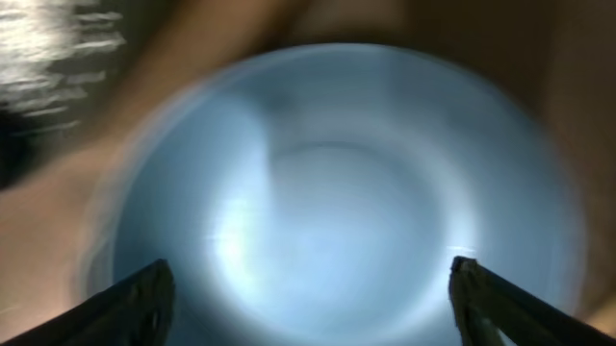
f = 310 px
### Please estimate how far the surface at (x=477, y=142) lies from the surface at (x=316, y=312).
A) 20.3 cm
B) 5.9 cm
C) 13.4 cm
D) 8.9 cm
C) 13.4 cm

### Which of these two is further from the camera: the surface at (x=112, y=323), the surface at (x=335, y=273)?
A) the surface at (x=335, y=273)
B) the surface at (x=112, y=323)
A) the surface at (x=335, y=273)

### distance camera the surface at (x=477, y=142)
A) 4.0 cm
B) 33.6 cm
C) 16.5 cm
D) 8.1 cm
C) 16.5 cm

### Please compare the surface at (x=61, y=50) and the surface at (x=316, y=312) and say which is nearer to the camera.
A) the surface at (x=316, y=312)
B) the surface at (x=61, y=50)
B) the surface at (x=61, y=50)

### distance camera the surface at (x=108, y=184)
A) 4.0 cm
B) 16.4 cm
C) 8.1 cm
B) 16.4 cm

